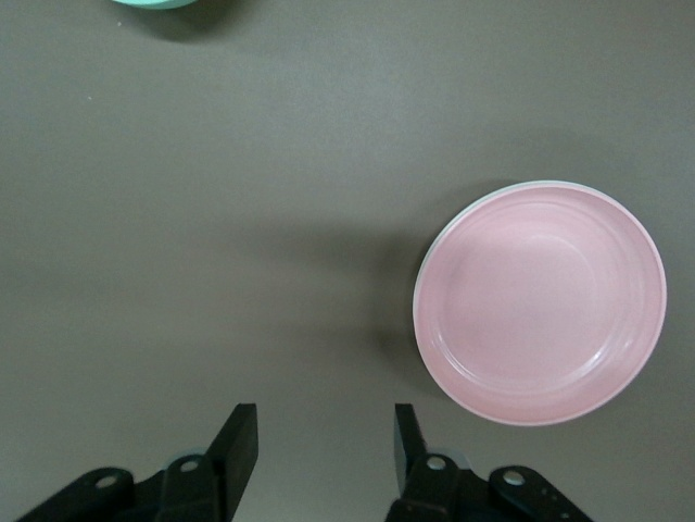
> From this photo, how wide is the pink plate?
Looks like 0.196 m.
> What's the depth of the pink plate in this frame?
The camera is 0.347 m from the pink plate.
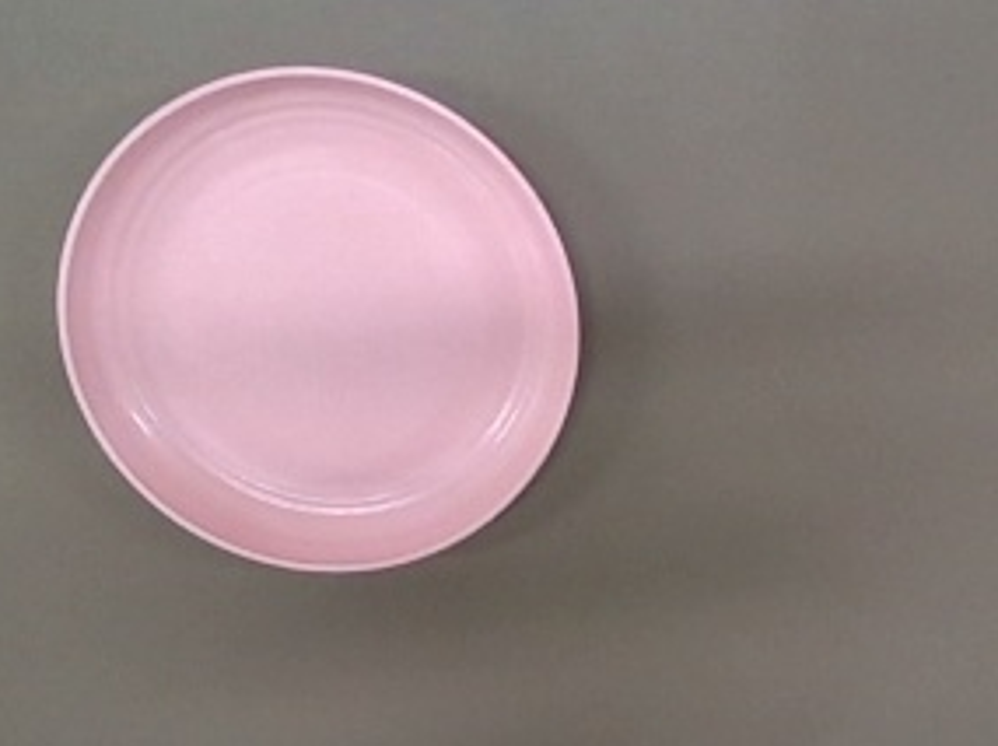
> What's the depth of the pink plate in this frame?
The camera is 0.542 m from the pink plate.
